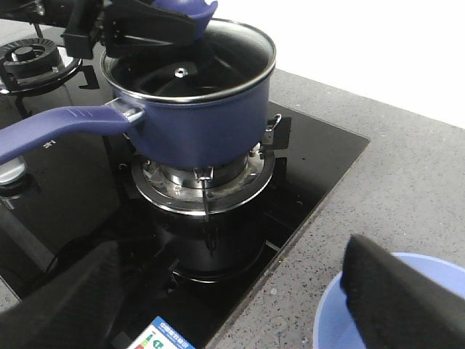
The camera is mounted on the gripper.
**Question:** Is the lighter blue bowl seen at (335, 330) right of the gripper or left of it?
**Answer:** That's right.

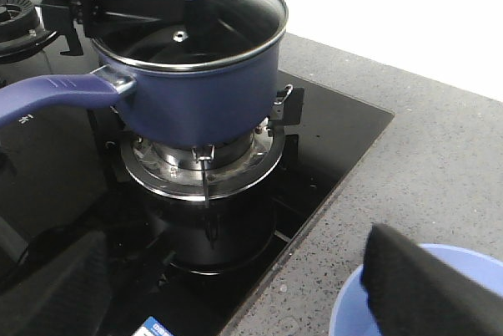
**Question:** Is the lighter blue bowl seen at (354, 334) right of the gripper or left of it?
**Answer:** That's right.

